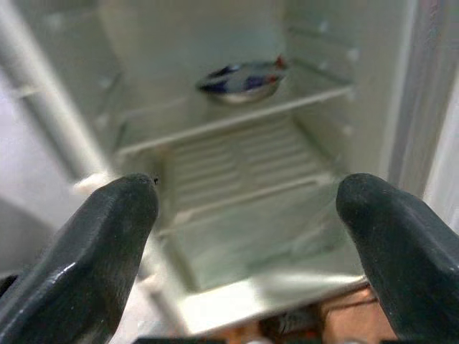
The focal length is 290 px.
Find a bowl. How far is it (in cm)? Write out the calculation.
Position in the image: (241, 79)
Opposite edges: (198, 90), (285, 75)
Size in pixels = √((285 − 198)² + (90 − 75)²) = 88 px
Actual size ≈ 14.8 cm
Distance from the camera = focal length × actual size / size in pixels = 290 × 14.8 / 88 = 48.8 cm
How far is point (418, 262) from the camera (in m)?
0.064
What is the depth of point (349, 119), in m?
0.490
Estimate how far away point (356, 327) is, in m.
0.606
